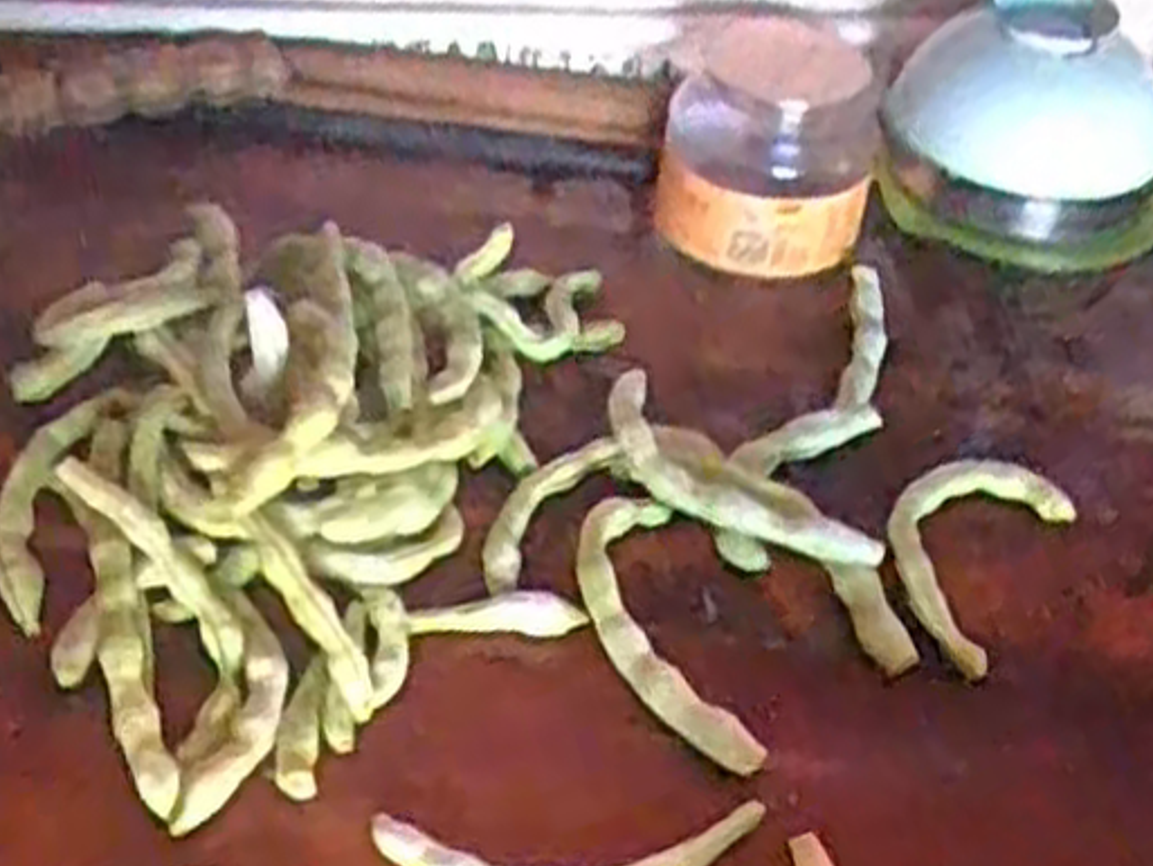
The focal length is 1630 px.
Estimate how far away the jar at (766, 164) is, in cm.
78.8
